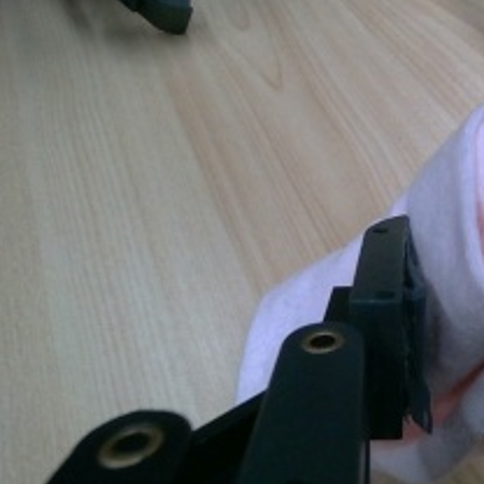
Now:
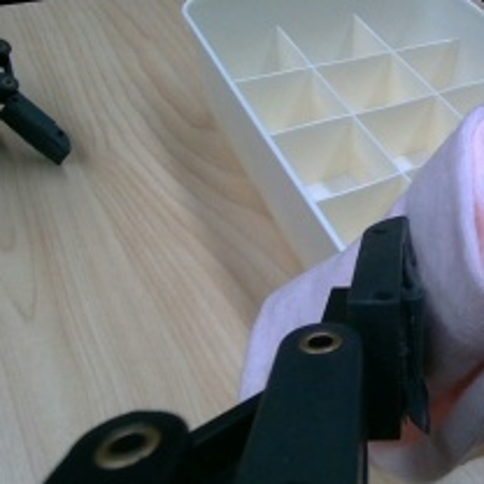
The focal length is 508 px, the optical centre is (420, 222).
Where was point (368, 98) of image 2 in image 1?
out of view
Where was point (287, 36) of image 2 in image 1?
out of view
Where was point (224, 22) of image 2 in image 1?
out of view
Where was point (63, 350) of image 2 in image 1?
[320, 115]
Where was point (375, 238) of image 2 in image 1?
on the gripper
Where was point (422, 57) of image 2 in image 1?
out of view
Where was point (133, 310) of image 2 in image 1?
[385, 77]
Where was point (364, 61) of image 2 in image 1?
out of view
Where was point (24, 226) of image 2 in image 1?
[254, 7]
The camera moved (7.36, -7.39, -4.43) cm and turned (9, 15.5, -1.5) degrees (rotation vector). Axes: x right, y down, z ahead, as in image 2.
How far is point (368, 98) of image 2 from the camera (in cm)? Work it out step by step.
Match in image 1: out of view, so can't triangulate
Estimated depth: about 37.9 cm
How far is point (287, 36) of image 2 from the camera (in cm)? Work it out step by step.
Match in image 1: out of view, so can't triangulate
Estimated depth: about 35.5 cm
